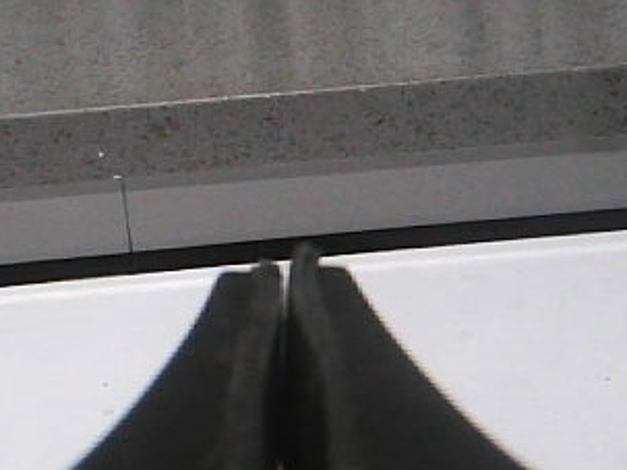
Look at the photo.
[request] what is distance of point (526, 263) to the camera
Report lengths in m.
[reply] Close to 0.532 m.
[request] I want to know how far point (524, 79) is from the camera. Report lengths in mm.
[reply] The camera is 507 mm from point (524, 79).
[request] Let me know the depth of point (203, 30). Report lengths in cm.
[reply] 61.9 cm or so.
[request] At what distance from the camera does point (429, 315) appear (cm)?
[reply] I'd estimate 49.8 cm.
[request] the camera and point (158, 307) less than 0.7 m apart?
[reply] yes
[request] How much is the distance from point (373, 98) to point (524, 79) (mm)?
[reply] Approximately 76 mm.
